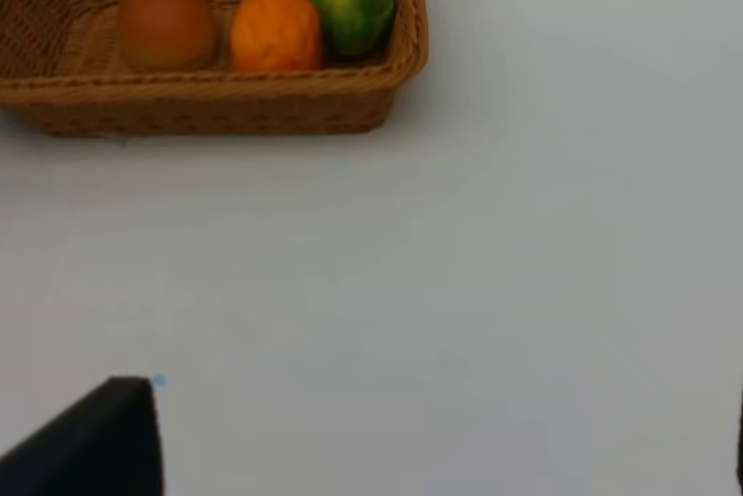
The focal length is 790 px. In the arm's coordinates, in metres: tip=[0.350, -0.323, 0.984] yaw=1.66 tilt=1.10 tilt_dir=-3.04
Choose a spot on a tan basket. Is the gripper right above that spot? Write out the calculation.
Tan basket: at (198, 110)
Going straight down, the gripper lands: below the picture
Error right in the picture ~ -0.149 m
Error up in the picture ~ 0.320 m
Picture right, in the arm's axes = (cos(yaw), sin(yaw)) = (cos(1.66), sin(1.66)) = (-0.089, 0.996)
Picture up, in the arm's axes = (-sin(yaw), cos(yaw)) = (-0.996, -0.089)
Move = error right * picture right + error up * picture up = -0.149 * (-0.089, 0.996) + 0.320 * (-0.996, -0.089) = (-0.305, -0.177) m
Goal = tip + move = (0.350, -0.323) + (-0.305, -0.177) = (0.045, -0.500) m
Distance to move = sqrt((-0.305)**2 + (-0.177)**2) = 0.353 m
Lined up (within 0.02 m)? 0.353 >= 0.02, so no
